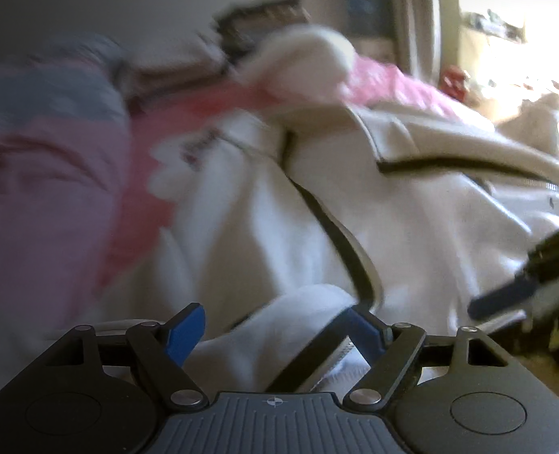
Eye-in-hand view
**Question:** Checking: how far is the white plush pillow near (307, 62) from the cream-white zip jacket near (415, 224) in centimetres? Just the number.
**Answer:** 32.9

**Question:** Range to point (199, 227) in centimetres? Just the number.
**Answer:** 27.6

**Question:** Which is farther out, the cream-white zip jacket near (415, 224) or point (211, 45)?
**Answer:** point (211, 45)

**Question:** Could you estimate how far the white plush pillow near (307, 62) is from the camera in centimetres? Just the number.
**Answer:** 43.6

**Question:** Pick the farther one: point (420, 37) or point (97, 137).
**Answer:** point (420, 37)

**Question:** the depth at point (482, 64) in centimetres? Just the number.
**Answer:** 144.0

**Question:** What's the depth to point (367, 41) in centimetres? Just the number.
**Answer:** 137.9

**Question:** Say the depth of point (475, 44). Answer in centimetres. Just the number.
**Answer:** 134.4

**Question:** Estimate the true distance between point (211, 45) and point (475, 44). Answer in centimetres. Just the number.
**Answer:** 171.3

